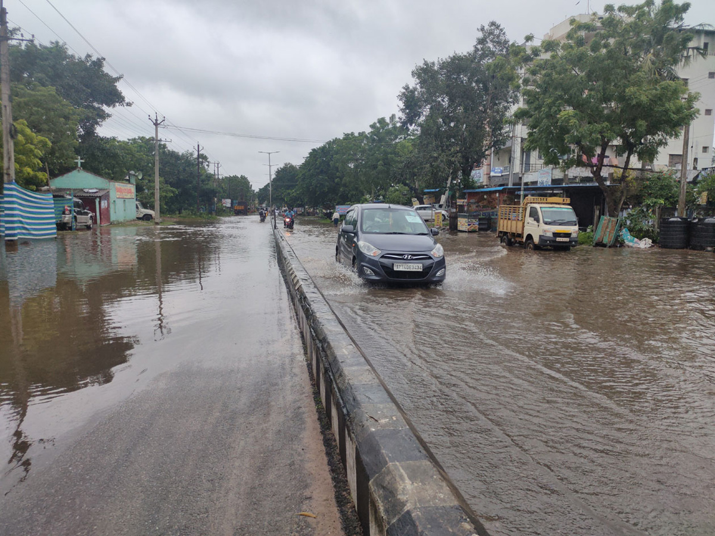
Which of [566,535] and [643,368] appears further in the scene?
[643,368]

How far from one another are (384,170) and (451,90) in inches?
655

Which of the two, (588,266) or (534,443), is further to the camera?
(588,266)

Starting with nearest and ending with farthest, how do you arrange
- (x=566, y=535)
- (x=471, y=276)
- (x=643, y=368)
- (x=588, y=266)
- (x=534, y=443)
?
(x=566, y=535) → (x=534, y=443) → (x=643, y=368) → (x=471, y=276) → (x=588, y=266)

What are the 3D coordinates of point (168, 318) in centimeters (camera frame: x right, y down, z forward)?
(-260, 70, 688)

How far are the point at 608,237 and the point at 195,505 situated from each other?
72.8 ft

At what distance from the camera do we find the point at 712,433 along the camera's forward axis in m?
3.43

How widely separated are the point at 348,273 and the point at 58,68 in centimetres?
4074

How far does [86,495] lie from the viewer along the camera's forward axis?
268 centimetres

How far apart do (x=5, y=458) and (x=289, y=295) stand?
6189 millimetres

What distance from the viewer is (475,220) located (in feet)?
109

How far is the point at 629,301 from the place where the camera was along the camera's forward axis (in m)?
8.30

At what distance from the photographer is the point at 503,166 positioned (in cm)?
4853

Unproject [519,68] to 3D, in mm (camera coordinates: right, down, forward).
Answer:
(9391, -11570, 29000)

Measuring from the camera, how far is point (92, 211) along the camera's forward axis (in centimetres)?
3588

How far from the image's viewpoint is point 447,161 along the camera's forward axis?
128 ft

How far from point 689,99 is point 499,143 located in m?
19.9

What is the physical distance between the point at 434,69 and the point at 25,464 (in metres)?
41.3

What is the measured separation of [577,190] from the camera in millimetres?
28766

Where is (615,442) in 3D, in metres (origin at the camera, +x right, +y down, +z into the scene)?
(1.70, 1.15, 3.29)

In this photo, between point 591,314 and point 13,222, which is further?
point 13,222

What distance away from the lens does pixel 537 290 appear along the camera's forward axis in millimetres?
9344

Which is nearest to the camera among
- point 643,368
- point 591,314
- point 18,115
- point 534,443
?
point 534,443
